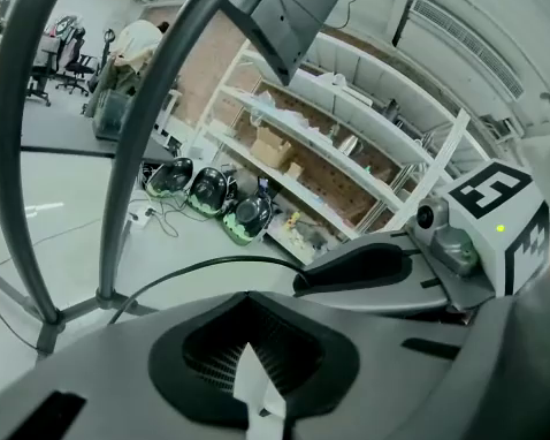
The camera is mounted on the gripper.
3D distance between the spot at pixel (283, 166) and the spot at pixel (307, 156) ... 0.47 m.
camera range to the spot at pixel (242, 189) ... 1.56 m.
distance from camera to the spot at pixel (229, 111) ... 2.09 m.
